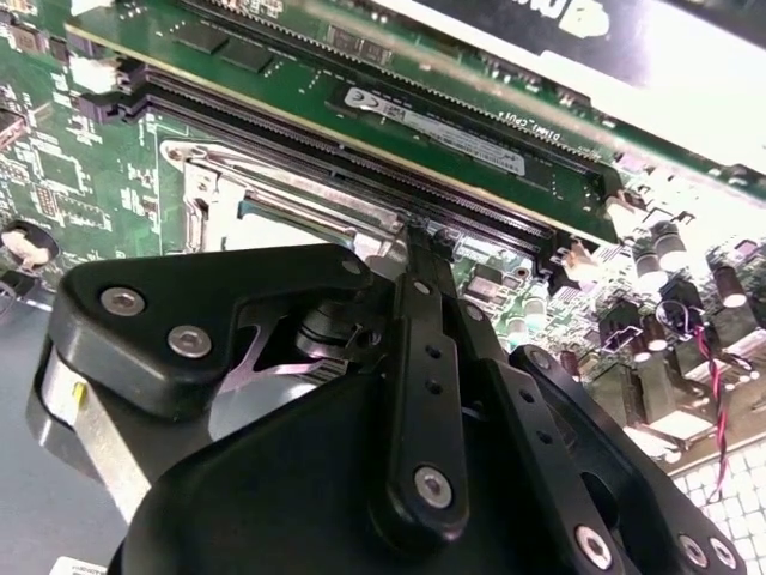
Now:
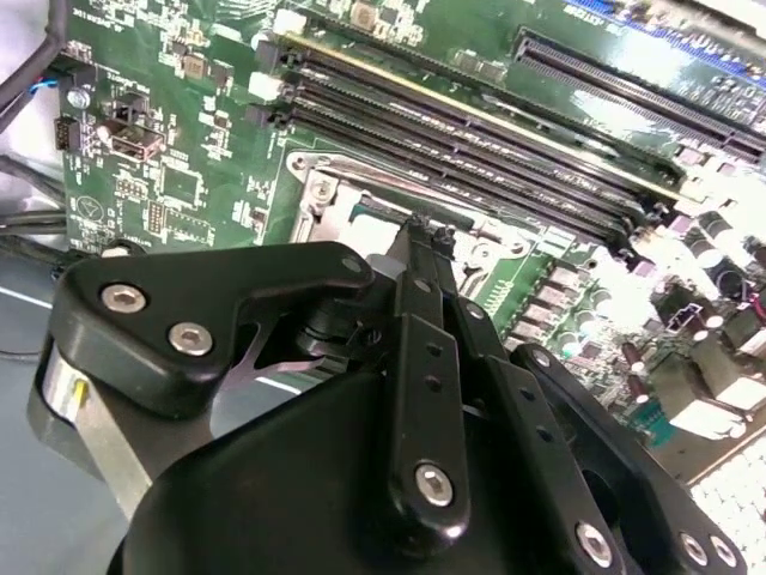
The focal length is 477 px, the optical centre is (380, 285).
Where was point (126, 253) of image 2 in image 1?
[23, 237]
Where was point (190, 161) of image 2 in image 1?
[61, 144]
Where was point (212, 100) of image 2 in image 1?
[61, 78]
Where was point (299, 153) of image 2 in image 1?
[173, 142]
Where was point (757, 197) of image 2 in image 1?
[720, 213]
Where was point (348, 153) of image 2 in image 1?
[226, 145]
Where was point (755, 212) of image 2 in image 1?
[716, 231]
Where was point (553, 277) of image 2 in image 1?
[473, 286]
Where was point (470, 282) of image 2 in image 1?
hidden
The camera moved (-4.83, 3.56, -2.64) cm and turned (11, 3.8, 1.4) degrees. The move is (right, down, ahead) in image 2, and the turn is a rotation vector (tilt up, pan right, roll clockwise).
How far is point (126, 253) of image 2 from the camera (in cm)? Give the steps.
Same point in image 1: (23, 237)
Lens distortion: small
With the camera's turn undone = (23, 237) rotated by (-11, -3.8, -1.4) degrees = (-29, 338)
Disparity in x = -29 - 126 = -155 px
Pixels from centre = -29 - 380 = -409 px
Depth = (focal length * move right - pixels from centre * move ahead) / disparity = (477 * (-4.83) - (-409) * (-2.64)) / (-155) = (-2303.91 - 1079.76) / (-155) = -3383.67 / (-155) = 21.8 cm
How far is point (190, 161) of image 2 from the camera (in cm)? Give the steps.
Same point in image 1: (61, 144)
Lens distortion: small
With the camera's turn undone = (61, 144) rotated by (-11, -3.8, -1.4) degrees = (24, 243)
Disparity in x = 24 - 190 = -166 px
Pixels from centre = 24 - 380 = -356 px
Depth = (focal length * move right - pixels from centre * move ahead) / disparity = (477 * (-4.83) - (-356) * (-2.64)) / (-166) = (-2303.91 - 939.84) / (-166) = -3243.75 / (-166) = 19.5 cm
